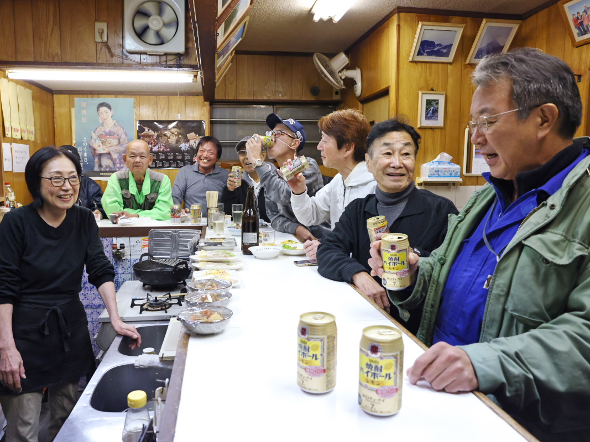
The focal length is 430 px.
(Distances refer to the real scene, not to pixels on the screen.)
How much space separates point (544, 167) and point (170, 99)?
5.90 meters

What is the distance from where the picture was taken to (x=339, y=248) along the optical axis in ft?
6.75

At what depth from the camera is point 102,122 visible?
20.2 ft

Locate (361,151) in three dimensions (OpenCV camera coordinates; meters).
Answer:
(0.41, -0.43, 2.66)

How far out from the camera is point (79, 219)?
2303 mm

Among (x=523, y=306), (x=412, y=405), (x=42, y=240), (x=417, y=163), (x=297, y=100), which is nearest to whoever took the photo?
(x=412, y=405)

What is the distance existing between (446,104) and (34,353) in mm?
4516

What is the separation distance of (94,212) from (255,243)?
2808 millimetres

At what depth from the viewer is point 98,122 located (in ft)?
20.2

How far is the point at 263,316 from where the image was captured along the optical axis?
4.82 feet

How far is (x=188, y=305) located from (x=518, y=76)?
1.24 meters

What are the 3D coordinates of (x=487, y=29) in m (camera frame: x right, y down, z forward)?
(2.07, -2.05, 4.63)

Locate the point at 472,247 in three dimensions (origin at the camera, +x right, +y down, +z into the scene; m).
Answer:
(0.57, 0.09, 1.40)

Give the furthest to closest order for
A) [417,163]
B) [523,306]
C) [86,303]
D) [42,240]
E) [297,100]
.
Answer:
1. [297,100]
2. [417,163]
3. [86,303]
4. [42,240]
5. [523,306]

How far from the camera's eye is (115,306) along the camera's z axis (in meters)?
2.29

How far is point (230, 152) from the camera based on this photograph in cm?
657

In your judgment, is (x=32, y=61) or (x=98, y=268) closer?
(x=98, y=268)

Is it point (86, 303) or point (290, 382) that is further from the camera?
point (86, 303)

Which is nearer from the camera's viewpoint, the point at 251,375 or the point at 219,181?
the point at 251,375

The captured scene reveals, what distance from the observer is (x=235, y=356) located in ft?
3.81

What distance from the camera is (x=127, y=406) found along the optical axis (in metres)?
2.03

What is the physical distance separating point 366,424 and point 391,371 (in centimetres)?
13

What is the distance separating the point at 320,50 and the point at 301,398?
19.7ft
